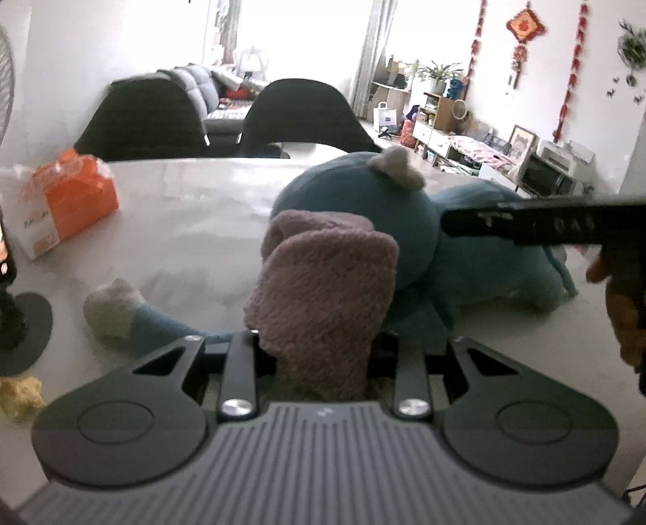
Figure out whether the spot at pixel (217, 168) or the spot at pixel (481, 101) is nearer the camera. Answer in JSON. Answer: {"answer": "spot at pixel (217, 168)"}
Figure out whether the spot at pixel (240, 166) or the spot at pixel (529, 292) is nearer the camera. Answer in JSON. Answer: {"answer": "spot at pixel (529, 292)"}
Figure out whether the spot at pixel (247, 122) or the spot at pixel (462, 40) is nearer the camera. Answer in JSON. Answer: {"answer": "spot at pixel (247, 122)"}
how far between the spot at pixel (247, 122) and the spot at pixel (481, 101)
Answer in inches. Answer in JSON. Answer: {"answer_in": 107.1}
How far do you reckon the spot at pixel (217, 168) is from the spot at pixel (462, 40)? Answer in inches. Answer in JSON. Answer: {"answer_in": 144.5}
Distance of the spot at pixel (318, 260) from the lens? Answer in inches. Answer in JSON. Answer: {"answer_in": 4.0}
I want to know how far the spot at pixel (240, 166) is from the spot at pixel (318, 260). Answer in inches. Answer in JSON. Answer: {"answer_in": 13.6}
